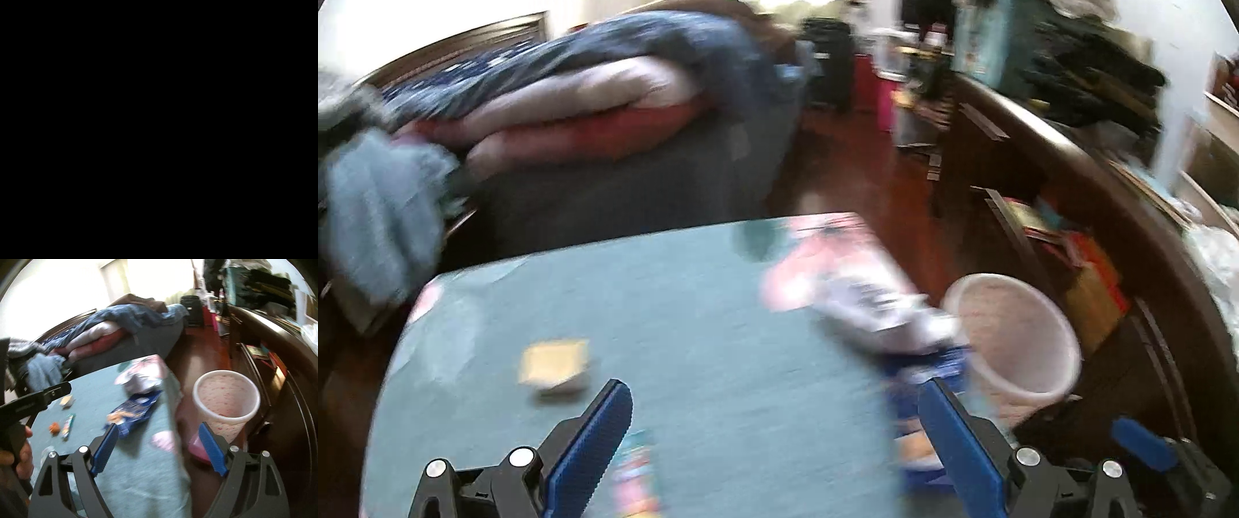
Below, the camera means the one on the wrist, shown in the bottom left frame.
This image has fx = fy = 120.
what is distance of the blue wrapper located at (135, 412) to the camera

0.218 metres

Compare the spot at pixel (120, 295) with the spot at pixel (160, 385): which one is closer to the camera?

the spot at pixel (160, 385)

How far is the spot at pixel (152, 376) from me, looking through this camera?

0.321 metres

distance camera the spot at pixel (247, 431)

0.513 metres

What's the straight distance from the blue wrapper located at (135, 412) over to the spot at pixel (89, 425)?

0.123 metres

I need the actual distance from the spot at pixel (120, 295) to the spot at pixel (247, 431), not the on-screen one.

3.743 metres

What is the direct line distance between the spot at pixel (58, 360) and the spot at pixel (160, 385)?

0.910 metres

